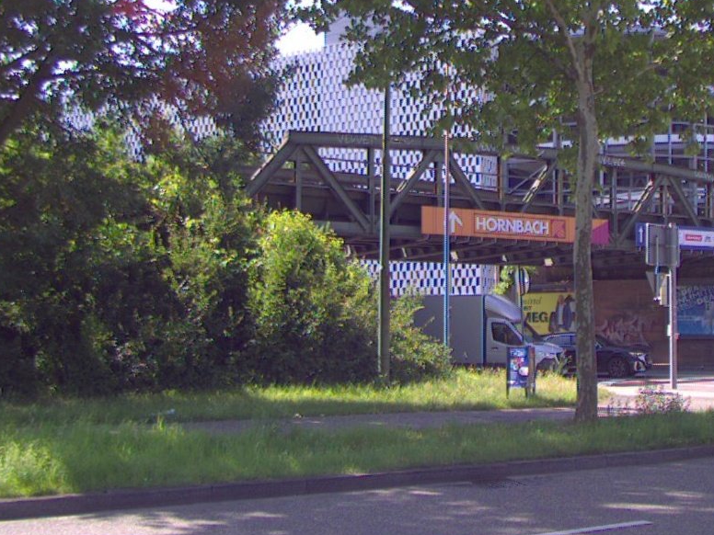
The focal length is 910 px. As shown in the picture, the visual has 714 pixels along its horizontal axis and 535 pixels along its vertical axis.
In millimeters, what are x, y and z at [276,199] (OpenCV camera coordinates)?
(-2889, -2352, 33436)

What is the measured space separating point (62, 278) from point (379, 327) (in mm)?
7571

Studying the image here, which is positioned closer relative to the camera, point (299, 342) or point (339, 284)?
point (299, 342)

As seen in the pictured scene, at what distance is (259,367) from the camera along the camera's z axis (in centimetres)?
2211

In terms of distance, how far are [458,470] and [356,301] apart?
13857 millimetres

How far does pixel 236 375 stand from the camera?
21.5 m

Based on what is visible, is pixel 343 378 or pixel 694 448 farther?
pixel 343 378

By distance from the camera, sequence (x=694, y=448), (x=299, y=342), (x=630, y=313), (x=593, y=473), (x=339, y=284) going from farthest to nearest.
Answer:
(x=630, y=313), (x=339, y=284), (x=299, y=342), (x=694, y=448), (x=593, y=473)

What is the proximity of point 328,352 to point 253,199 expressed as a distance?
1185 centimetres

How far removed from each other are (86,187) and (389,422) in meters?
8.70

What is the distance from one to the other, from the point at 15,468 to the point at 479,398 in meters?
11.4

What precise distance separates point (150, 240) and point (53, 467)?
50.3 ft

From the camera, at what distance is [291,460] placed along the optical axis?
1010 centimetres

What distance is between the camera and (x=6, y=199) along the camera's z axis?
1975cm

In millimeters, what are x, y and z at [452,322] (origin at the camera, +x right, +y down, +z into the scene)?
(3334, 1821, 31133)

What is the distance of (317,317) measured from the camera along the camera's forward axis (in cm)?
2256

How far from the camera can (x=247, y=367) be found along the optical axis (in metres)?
21.7

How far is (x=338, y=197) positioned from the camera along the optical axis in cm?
3357

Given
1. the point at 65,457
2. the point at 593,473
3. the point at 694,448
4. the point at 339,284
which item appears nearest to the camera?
the point at 65,457

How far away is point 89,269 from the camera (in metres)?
20.7

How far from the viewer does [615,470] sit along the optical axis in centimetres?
1020

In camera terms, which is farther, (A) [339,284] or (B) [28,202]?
(A) [339,284]

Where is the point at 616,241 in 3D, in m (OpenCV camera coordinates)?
(11.26, -1.08, 38.68)
